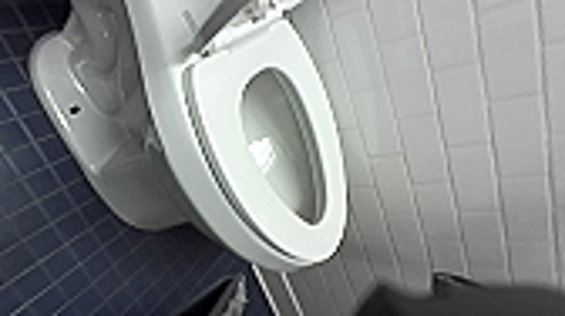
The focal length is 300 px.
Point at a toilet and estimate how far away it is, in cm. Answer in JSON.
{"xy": [176, 82], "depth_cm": 37.1}
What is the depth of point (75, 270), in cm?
61.5
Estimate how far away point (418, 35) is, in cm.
54.4
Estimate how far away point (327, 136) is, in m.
0.610
